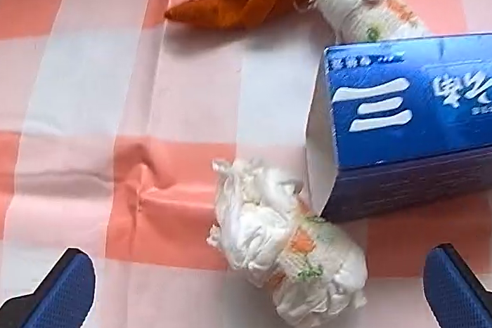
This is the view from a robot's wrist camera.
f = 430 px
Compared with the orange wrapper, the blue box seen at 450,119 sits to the right in the photo.
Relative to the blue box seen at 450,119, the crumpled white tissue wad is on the left in the image.
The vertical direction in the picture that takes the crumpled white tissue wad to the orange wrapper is up.
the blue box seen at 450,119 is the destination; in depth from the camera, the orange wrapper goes closer
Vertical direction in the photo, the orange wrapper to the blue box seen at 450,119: down.
